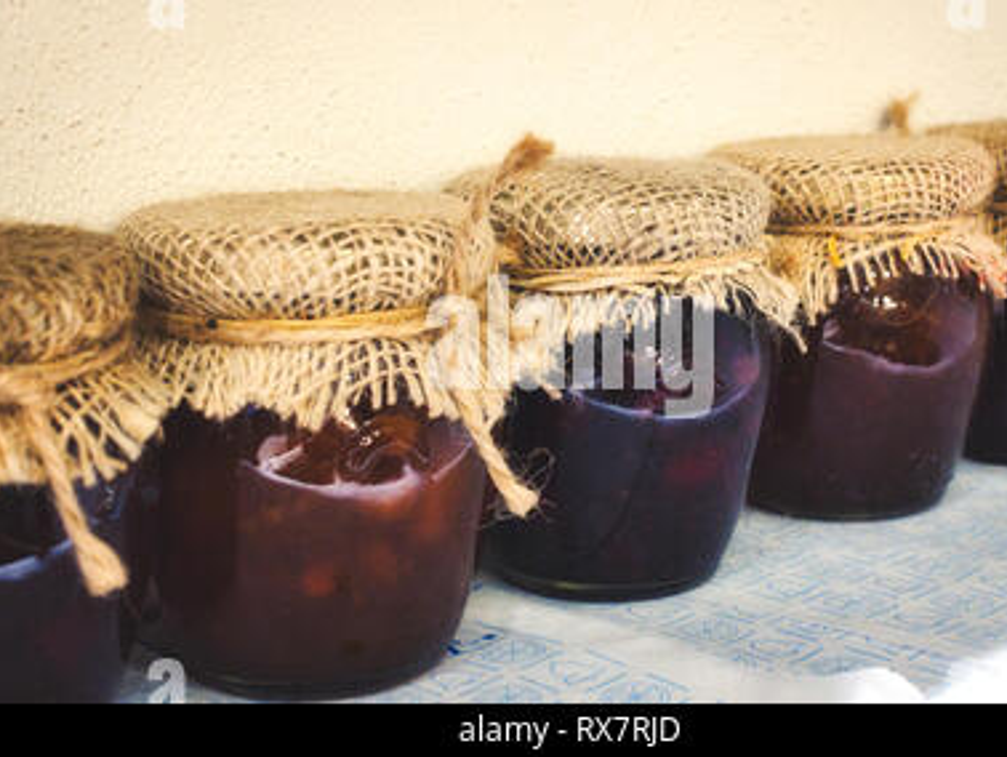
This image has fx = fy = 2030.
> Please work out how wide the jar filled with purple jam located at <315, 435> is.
6.7 cm
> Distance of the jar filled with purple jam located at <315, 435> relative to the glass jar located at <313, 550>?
2.4 cm
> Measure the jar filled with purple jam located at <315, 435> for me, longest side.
10.4 cm
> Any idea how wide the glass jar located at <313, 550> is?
6.9 cm
